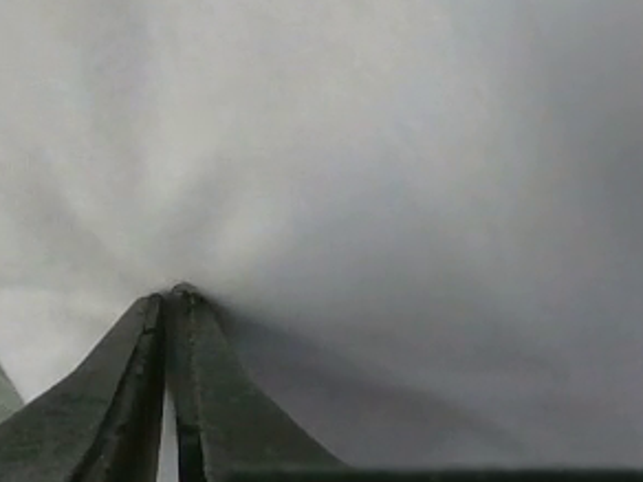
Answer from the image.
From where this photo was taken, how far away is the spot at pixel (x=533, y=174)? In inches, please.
Maybe 4.7 inches.
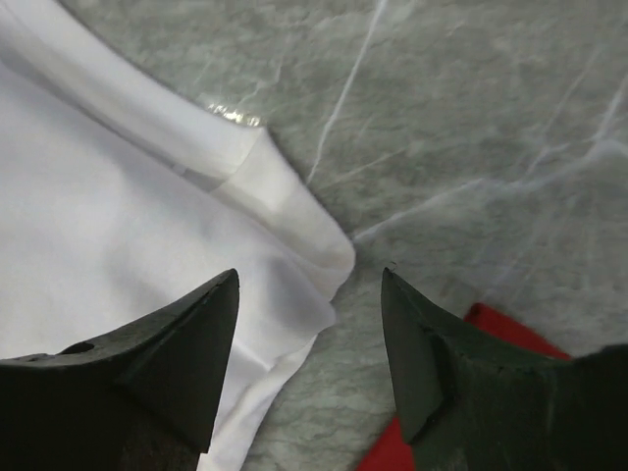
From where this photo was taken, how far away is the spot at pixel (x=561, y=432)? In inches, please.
Maybe 1.6 inches.
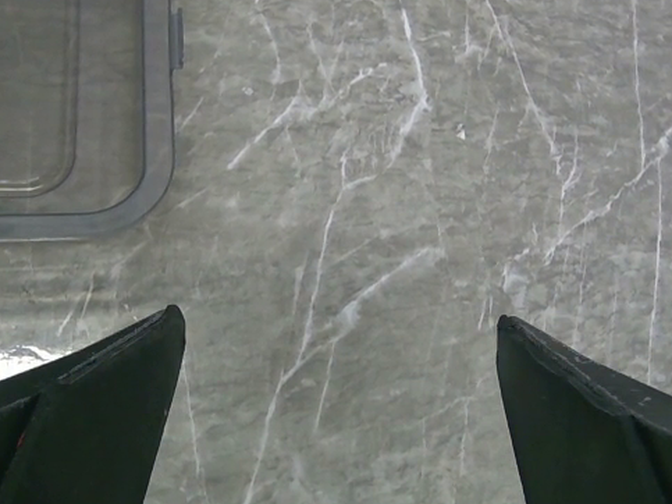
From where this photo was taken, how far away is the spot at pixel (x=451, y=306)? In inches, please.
Maybe 15.6 inches.
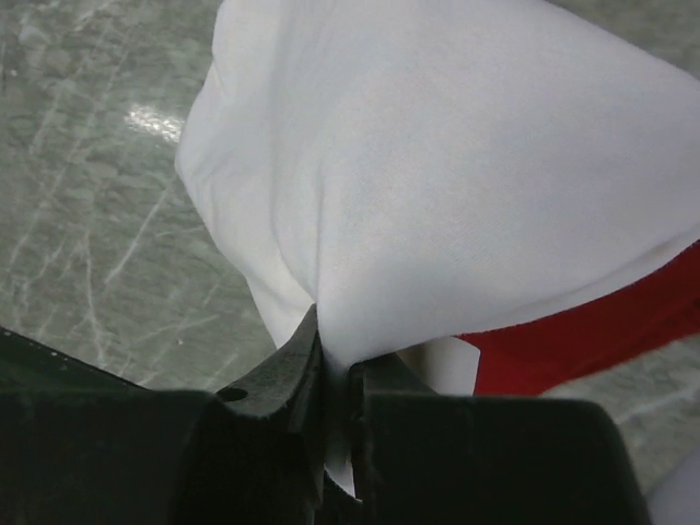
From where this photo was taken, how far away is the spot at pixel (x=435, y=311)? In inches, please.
Maybe 4.3 inches.
